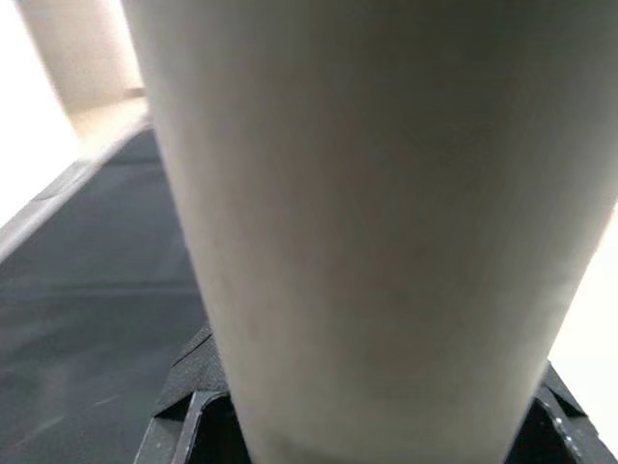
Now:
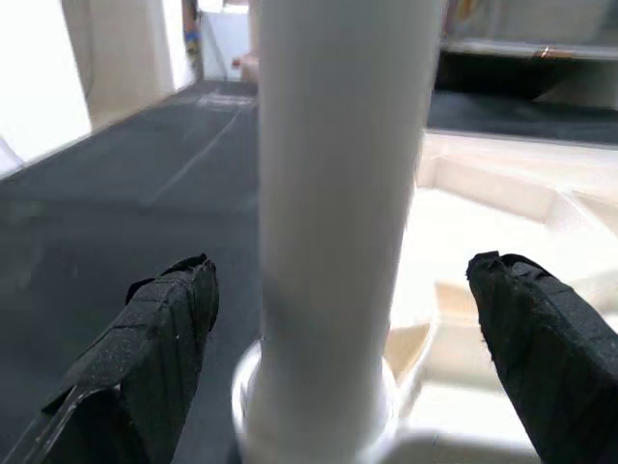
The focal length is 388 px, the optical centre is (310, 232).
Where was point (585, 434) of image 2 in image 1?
on the gripper
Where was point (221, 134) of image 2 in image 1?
hidden
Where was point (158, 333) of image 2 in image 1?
on the gripper
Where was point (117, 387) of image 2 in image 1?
on the gripper
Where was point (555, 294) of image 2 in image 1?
on the gripper
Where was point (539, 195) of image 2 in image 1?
out of view
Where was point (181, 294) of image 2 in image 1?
on the gripper
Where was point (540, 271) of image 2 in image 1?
on the gripper
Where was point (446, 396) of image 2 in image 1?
out of view
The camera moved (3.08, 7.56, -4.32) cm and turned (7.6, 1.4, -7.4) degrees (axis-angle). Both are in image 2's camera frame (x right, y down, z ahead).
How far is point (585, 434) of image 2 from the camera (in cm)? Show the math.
Match in image 1: it moves with the camera, so can't triangulate
Depth ≈ 6.4 cm
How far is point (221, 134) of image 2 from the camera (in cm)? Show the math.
Match in image 1: hidden, so can't triangulate
Depth ≈ 46.5 cm
